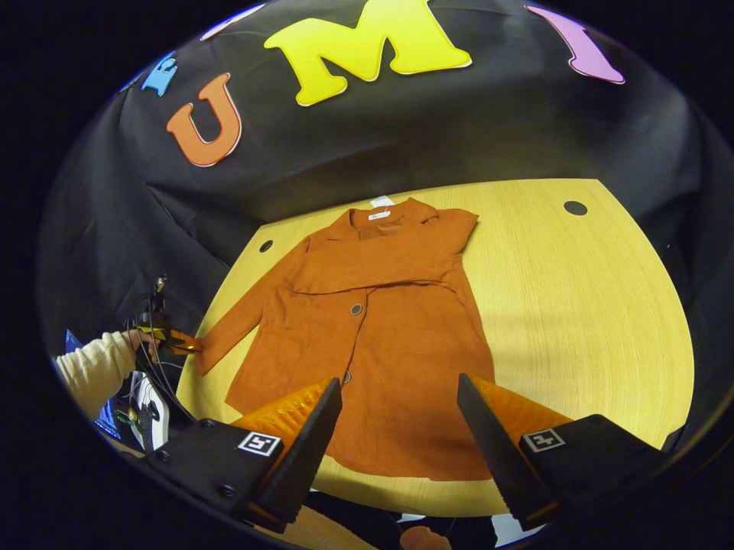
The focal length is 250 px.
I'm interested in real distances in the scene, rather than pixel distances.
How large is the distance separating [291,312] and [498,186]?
0.589m

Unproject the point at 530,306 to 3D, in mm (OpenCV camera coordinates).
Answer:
(239, 53, 301)

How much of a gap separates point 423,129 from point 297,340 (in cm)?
54.3

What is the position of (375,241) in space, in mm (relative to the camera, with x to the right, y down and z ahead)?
(18, -80, 518)

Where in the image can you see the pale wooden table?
[595, 305]

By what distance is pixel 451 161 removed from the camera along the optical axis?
503mm

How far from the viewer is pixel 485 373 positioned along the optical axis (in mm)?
267

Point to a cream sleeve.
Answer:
[95,366]

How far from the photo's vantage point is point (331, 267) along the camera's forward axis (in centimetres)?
52.1

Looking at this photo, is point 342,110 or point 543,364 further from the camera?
point 342,110

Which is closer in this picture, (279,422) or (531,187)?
(279,422)

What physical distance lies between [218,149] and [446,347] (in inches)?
30.09

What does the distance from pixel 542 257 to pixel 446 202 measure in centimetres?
28.6

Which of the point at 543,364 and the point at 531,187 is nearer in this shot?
the point at 543,364

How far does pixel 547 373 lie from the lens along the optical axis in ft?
0.748

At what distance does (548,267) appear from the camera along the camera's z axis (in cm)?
32.5

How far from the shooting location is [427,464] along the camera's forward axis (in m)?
0.207

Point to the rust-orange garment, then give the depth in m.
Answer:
(375, 337), 0.368 m

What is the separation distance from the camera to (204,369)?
18.92 inches

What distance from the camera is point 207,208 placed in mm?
760
